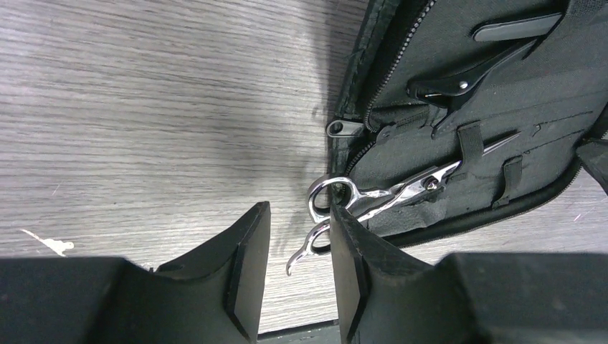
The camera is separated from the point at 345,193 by seven inches.
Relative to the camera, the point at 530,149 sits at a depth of eight inches.
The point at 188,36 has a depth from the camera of four inches.
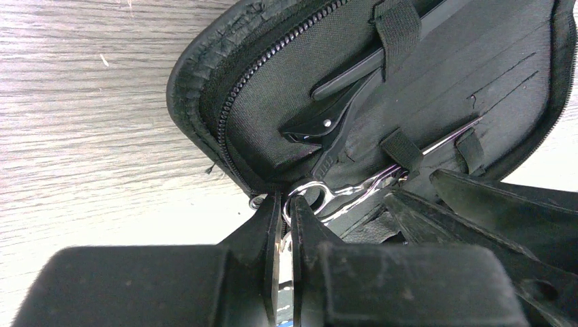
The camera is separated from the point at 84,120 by four inches.
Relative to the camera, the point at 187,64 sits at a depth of four inches.
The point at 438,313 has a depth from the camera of one inch.
